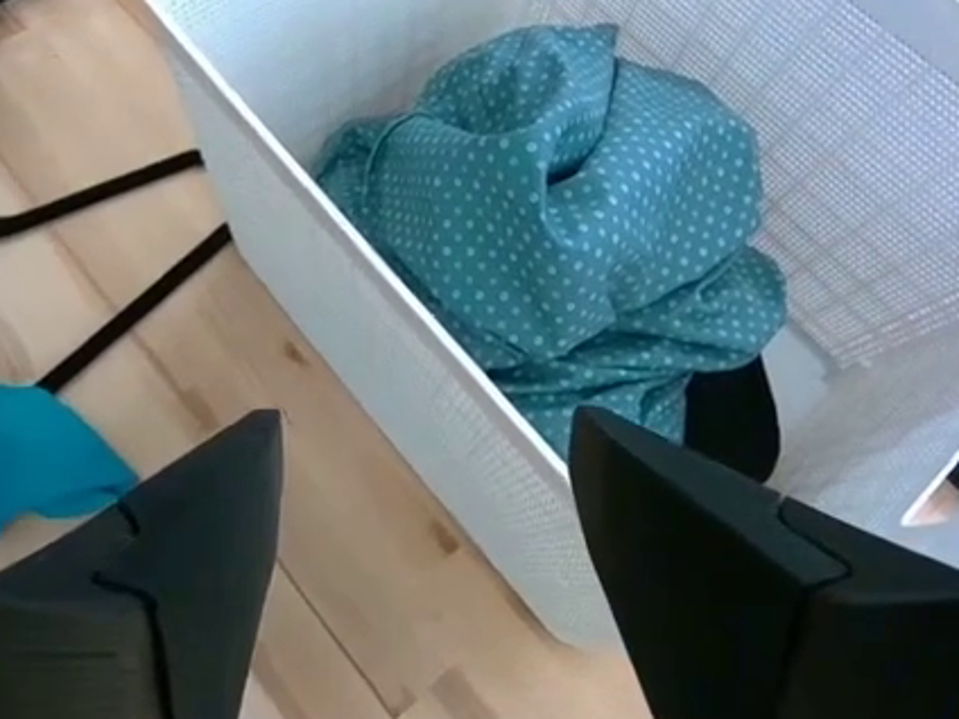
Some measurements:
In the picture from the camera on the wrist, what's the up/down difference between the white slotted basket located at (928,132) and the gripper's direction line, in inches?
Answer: up: 0.6 inches
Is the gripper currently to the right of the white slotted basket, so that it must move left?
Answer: no
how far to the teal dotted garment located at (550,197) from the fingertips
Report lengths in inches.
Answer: 8.2 inches
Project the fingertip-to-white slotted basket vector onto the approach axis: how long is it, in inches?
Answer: 10.8 inches
